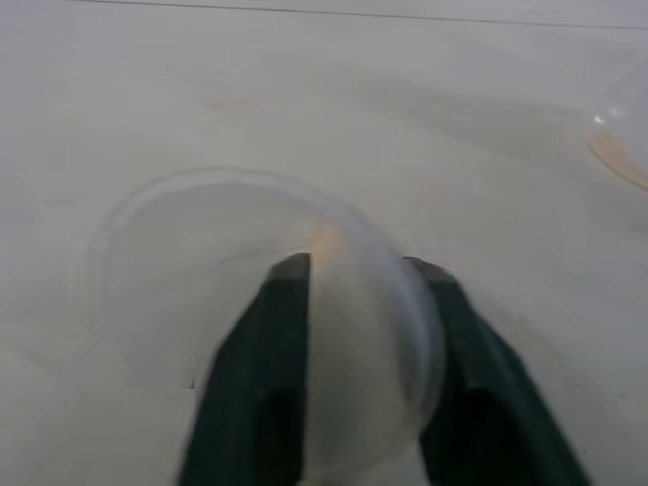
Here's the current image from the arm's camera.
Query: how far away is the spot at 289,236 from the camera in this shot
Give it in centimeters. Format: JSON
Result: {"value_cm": 10.3}
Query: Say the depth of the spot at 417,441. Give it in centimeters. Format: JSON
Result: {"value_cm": 6.9}
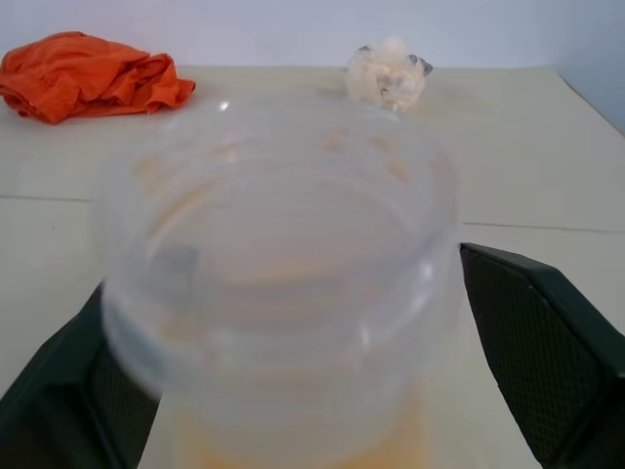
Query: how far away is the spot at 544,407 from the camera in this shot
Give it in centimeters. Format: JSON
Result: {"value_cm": 6.7}
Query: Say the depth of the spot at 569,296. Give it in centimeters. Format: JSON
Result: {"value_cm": 6.8}
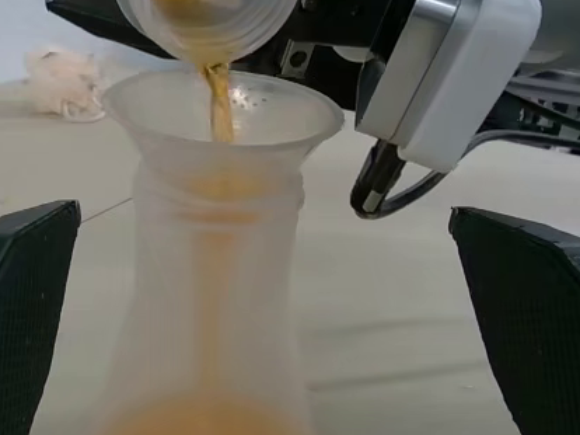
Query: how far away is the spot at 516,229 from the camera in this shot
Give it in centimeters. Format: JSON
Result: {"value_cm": 8.7}
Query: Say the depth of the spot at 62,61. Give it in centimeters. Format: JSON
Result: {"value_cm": 61.6}
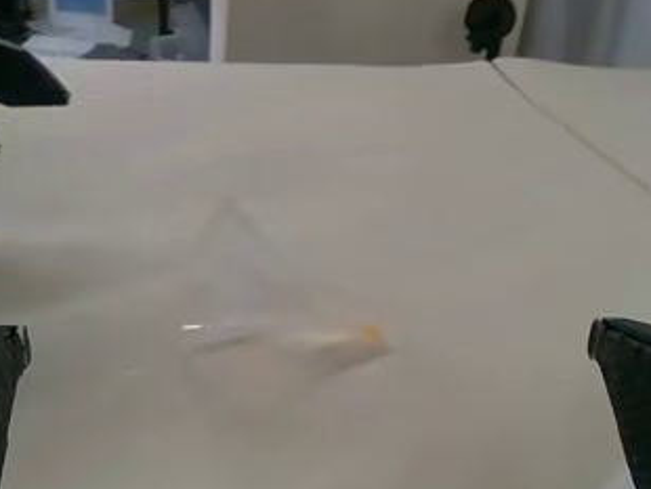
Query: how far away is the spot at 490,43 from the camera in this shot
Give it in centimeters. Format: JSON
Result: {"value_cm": 106.3}
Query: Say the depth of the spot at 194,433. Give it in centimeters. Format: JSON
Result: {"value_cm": 27.7}
